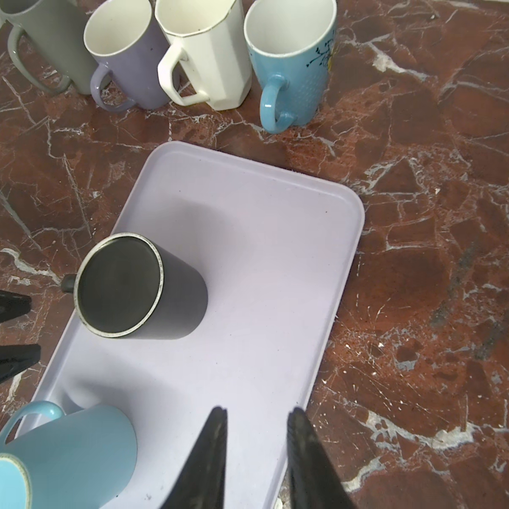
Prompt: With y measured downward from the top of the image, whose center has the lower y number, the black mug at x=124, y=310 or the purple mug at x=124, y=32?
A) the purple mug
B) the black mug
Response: A

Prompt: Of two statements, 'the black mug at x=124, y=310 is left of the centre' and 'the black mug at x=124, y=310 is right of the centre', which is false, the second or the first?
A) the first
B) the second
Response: B

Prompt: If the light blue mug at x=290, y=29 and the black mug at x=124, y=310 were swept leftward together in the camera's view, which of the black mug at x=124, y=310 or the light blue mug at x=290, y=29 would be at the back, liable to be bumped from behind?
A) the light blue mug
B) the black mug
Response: A

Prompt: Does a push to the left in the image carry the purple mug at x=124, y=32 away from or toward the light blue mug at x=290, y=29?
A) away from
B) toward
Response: A

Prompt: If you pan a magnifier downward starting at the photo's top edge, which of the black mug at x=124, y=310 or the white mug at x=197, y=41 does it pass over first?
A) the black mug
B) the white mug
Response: B

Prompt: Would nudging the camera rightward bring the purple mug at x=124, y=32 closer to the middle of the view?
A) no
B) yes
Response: A

